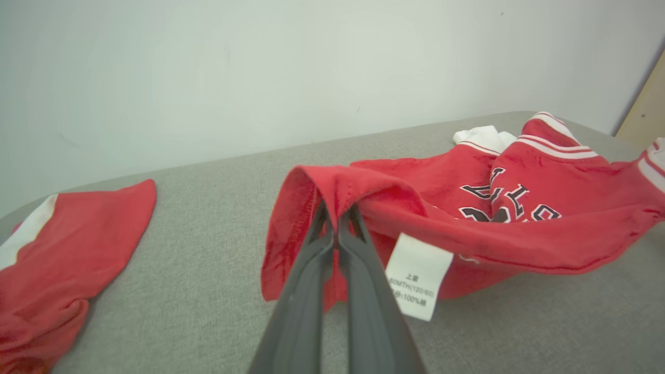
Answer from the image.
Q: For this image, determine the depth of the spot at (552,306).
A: 0.185 meters
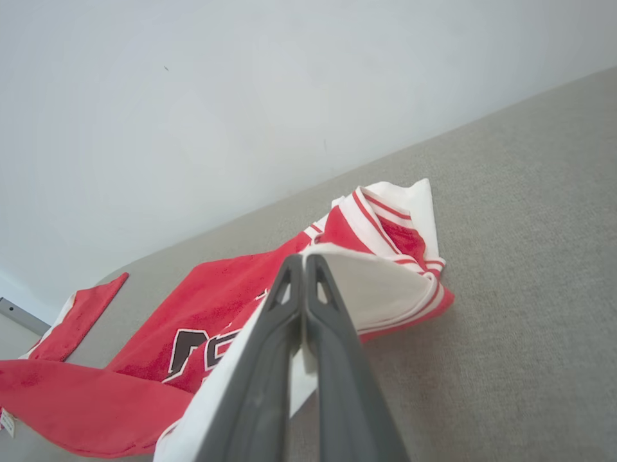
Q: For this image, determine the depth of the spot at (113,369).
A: 0.322 meters
